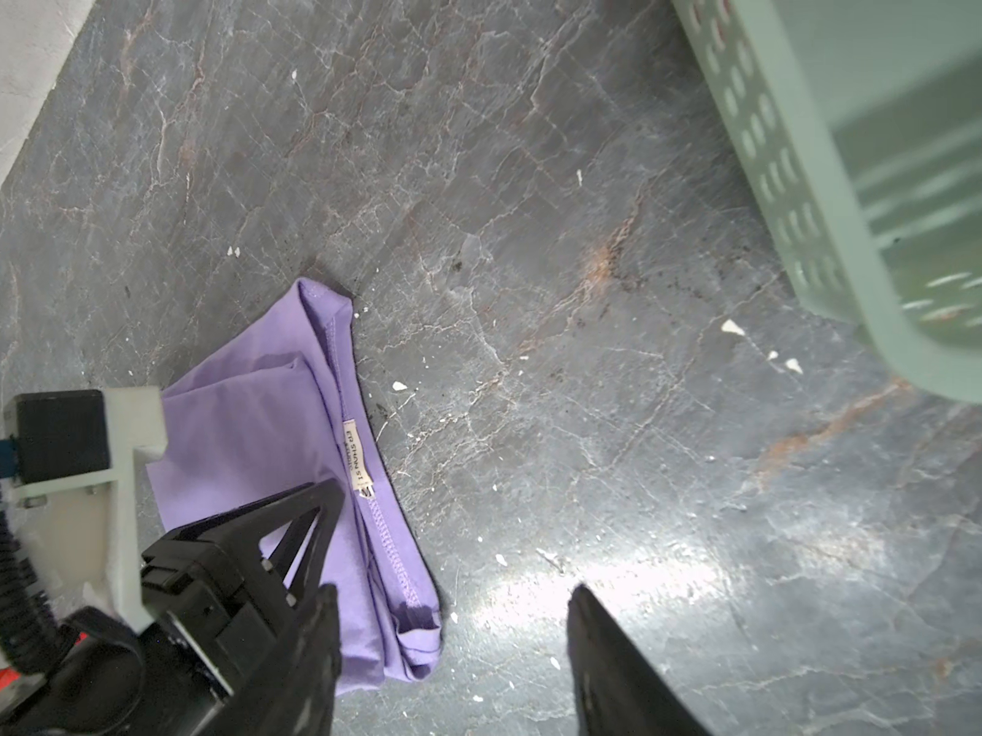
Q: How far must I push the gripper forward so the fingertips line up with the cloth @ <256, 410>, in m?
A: 0.179 metres
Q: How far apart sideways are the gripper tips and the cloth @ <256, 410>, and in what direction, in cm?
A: Left: 13.1 centimetres
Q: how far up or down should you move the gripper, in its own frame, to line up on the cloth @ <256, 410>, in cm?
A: Down: 6.2 centimetres
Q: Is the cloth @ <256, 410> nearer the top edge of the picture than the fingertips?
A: Yes
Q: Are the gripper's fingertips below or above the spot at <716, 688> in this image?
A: Above
